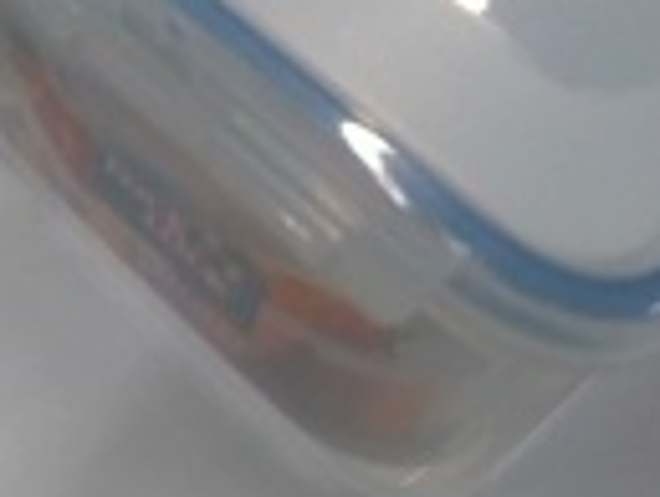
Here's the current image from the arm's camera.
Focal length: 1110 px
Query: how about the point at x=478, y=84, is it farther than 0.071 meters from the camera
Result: Yes.
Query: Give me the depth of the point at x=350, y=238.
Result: 0.129 meters.
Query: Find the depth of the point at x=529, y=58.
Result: 0.135 meters.
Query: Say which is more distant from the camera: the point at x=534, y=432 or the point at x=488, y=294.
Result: The point at x=534, y=432.
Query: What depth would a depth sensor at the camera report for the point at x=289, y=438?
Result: 0.172 meters.
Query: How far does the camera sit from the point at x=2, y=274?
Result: 0.175 meters.
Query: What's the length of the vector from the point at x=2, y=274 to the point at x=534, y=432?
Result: 0.089 meters.
